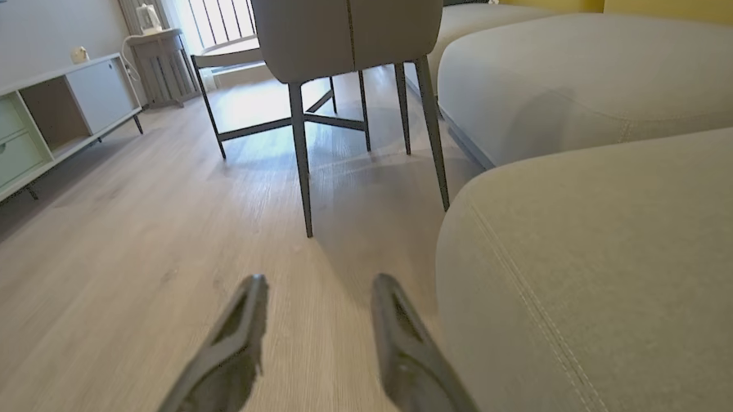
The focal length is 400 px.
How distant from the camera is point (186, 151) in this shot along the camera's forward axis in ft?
6.597

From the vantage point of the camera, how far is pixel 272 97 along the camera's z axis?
2.745 m

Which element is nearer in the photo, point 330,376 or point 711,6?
point 330,376

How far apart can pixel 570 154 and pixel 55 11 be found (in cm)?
315.8

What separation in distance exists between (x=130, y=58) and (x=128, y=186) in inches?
75.68

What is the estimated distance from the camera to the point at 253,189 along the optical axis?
57.27 inches

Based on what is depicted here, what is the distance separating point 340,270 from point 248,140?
4.204ft

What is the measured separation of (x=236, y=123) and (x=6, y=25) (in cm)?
135.4

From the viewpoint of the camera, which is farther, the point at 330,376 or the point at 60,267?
the point at 60,267

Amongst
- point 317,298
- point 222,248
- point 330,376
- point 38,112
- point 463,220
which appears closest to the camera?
point 463,220

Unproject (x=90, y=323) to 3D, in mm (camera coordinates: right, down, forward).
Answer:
(-674, 288, 897)

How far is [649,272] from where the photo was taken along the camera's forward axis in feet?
1.025

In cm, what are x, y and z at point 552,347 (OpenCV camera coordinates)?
(13.1, 10.1, 29.9)

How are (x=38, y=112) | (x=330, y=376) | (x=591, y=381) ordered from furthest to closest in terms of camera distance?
(x=38, y=112) > (x=330, y=376) > (x=591, y=381)

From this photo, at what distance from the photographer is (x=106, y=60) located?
7.257 feet

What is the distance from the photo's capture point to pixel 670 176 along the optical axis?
416mm

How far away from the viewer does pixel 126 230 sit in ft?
4.328

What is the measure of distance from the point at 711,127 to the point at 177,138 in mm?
2325

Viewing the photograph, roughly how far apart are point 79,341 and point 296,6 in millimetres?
899

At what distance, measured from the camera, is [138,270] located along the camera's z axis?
1.083 meters

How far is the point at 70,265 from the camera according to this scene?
1.167 m

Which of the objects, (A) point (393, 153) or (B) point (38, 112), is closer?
(A) point (393, 153)

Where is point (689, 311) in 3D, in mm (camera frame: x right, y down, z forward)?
(205, 67, 277)
